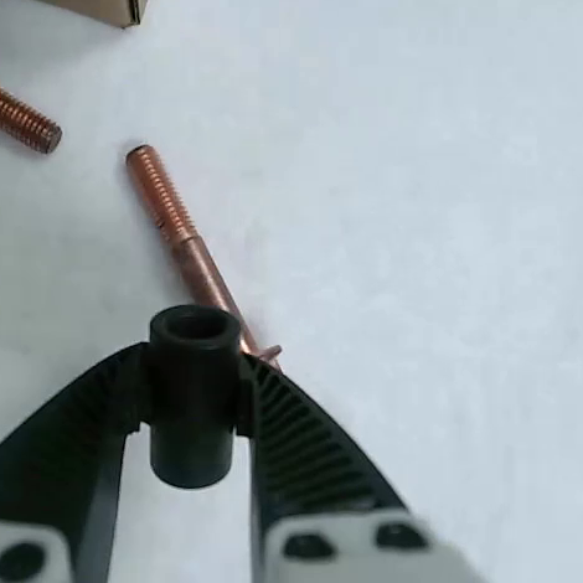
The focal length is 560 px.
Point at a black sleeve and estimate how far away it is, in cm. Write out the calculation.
Location: (192, 453)
Edge pixels: (194, 305), (194, 489)
Apparent size = 489 − 305 = 184 px
Actual size ≈ 4.2 cm
Depth = focal length × actual size ÷ apparent size = 560 × 4.2 ÷ 184 = 12.8 cm
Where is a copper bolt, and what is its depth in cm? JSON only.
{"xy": [175, 223], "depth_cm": 15.4}
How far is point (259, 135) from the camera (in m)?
0.162
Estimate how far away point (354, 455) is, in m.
0.096
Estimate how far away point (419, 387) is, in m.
0.161
